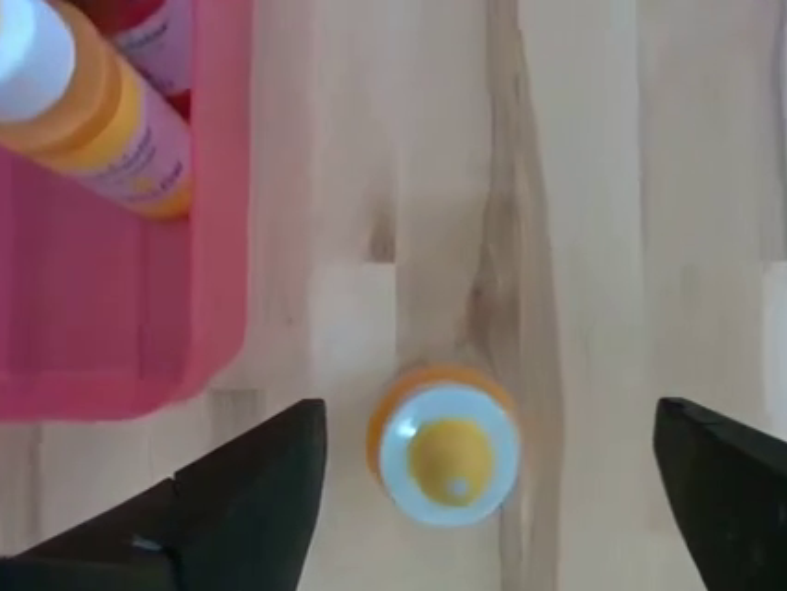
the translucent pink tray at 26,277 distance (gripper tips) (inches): 7
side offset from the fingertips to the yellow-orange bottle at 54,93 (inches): 4 to the left
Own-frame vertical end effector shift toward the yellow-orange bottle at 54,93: up
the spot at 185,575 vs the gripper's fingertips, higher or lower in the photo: lower
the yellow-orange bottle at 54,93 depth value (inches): 5
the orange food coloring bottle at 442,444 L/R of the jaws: left
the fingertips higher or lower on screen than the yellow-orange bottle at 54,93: lower
